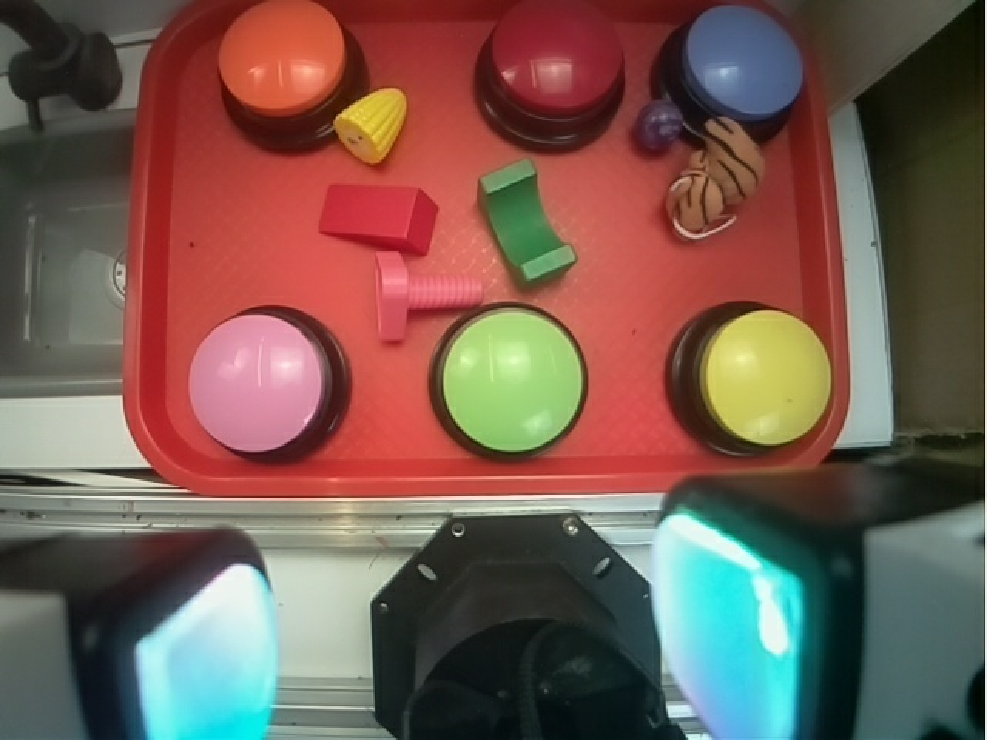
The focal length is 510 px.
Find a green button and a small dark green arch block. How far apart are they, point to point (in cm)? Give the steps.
Green button: at (508, 378), depth ≈ 25.8 cm
Small dark green arch block: at (528, 222), depth ≈ 28.3 cm
Difference across the image ≈ 8.8 cm
Depth difference = 28.3 − 25.8 = 2.5 cm
Total distance = √(difference across the image² + depth difference²) = √(8.8² + 2.5²) = 9.1 cm
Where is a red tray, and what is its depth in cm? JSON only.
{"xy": [619, 322], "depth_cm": 29.2}
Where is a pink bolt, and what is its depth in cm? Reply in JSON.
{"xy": [417, 293], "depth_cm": 26.9}
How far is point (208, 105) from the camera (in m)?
0.294
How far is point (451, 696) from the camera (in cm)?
19.7
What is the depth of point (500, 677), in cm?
20.0
